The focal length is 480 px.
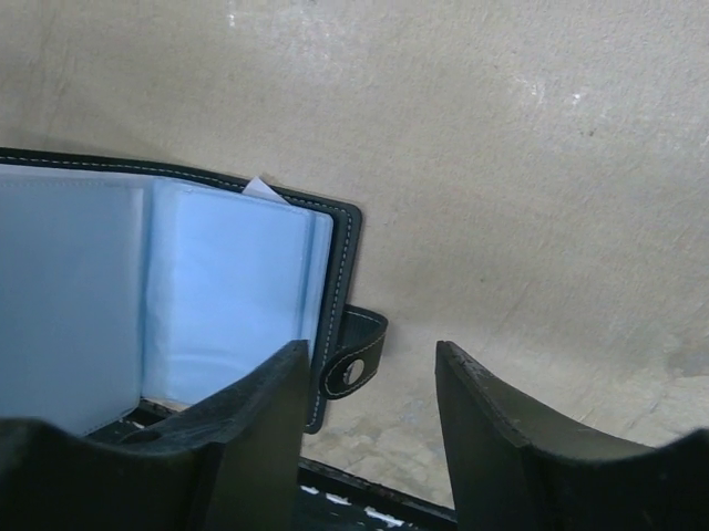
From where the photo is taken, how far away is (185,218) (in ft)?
0.630

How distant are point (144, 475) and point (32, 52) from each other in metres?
0.207

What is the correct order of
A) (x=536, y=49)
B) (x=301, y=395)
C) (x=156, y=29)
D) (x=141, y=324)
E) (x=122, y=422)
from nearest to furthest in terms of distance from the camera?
(x=301, y=395)
(x=536, y=49)
(x=156, y=29)
(x=141, y=324)
(x=122, y=422)

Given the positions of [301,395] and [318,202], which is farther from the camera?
[318,202]

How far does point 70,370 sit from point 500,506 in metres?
0.164

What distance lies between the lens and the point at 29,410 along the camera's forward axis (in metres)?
0.167

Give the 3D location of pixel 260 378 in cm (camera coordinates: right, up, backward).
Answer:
(-2.1, -2.5, -10.7)

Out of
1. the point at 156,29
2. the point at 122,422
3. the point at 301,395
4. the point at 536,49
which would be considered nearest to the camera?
the point at 301,395

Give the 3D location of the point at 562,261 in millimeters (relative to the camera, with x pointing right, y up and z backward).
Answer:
(76, 1, -172)

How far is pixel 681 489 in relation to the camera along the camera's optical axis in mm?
35

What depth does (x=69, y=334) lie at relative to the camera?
174mm

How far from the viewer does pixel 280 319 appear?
0.194m

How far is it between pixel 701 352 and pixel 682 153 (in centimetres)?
7.5

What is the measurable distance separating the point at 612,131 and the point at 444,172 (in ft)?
0.187

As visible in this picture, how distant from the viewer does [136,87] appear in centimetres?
18.7

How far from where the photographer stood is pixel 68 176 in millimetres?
165

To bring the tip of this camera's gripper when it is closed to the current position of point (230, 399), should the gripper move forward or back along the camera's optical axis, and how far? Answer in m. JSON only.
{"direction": "back", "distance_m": 0.054}

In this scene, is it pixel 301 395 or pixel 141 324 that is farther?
pixel 141 324

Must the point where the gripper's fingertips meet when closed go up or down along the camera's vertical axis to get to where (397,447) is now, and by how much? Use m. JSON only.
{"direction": "down", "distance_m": 0.053}

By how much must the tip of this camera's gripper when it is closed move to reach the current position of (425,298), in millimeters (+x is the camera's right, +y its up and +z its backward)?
(23, 15, -40)

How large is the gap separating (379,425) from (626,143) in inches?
5.80

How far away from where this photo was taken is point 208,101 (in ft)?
0.599

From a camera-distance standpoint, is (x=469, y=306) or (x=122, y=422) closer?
(x=469, y=306)

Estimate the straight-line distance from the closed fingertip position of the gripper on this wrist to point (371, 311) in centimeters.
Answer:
4.7

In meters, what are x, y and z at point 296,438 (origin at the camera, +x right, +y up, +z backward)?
(-0.015, -0.044, -0.122)

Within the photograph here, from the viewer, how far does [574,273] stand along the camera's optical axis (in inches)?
6.79

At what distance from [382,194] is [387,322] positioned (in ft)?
0.167
